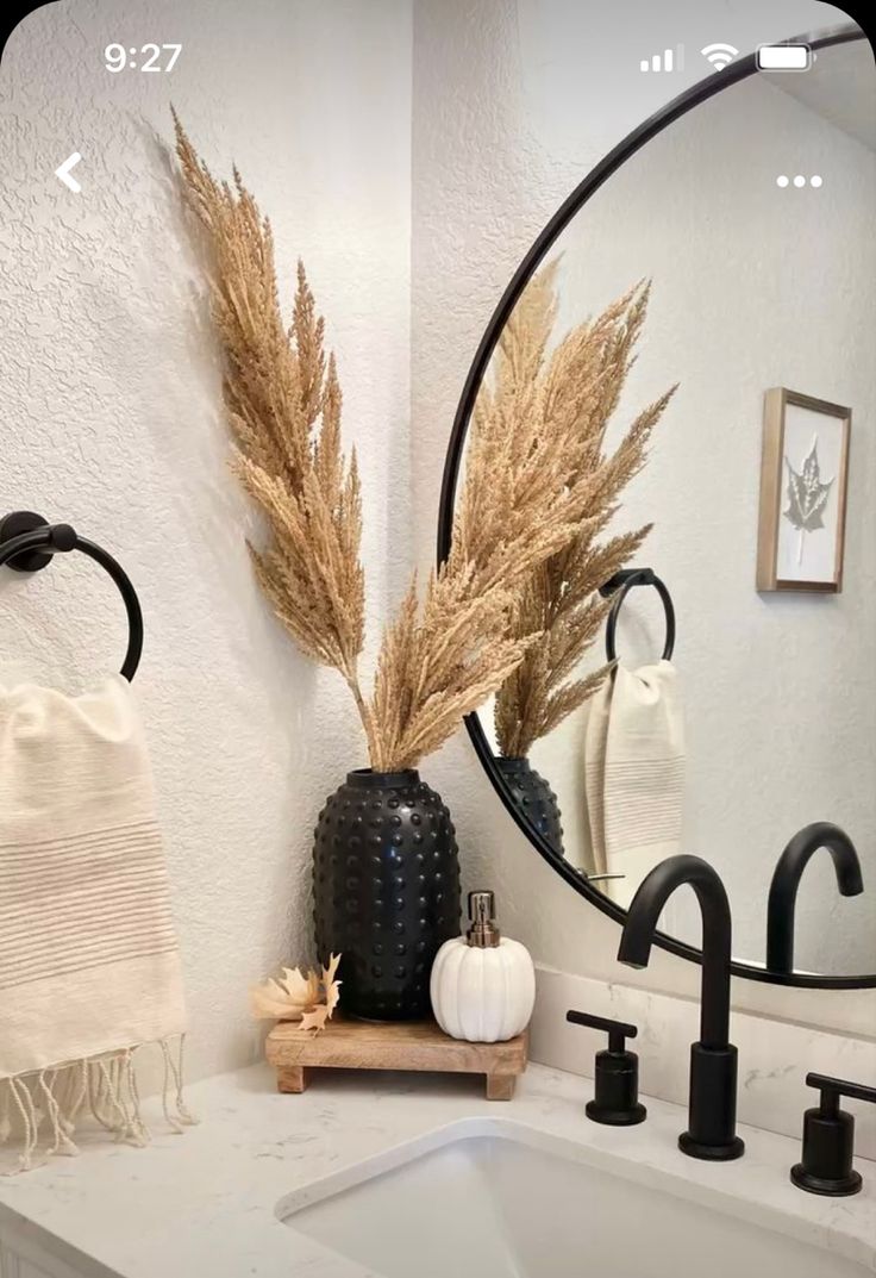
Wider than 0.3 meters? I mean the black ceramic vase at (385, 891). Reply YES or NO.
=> NO
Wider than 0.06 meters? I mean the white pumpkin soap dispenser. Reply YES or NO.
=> YES
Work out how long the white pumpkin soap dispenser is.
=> roughly 0.13 meters
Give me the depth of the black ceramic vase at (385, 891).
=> roughly 1.72 meters
